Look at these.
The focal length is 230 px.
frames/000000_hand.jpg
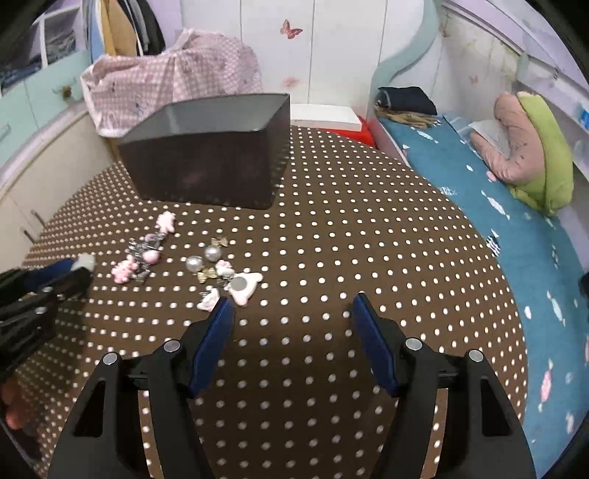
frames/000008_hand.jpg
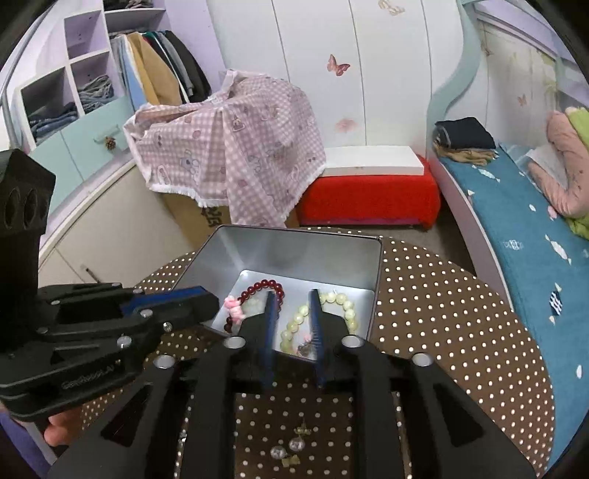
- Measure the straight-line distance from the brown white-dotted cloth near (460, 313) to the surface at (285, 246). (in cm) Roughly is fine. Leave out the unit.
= 17
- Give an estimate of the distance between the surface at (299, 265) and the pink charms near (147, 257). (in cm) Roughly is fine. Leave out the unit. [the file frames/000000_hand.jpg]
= 11
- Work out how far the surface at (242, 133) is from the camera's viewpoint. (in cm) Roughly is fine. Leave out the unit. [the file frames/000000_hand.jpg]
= 13
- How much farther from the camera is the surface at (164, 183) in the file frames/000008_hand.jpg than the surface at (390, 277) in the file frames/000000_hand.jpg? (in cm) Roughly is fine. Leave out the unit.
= 60
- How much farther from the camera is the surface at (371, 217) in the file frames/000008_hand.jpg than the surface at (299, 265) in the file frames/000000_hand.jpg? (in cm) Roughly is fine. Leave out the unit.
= 100
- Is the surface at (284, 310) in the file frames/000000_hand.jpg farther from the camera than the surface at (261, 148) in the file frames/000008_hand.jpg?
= no
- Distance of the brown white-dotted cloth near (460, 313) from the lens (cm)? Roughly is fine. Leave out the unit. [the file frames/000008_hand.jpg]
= 15
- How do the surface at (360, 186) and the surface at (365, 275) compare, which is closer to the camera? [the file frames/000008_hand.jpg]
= surface at (365, 275)
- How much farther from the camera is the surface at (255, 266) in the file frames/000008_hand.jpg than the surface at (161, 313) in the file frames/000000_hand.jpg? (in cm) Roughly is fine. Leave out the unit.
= 11
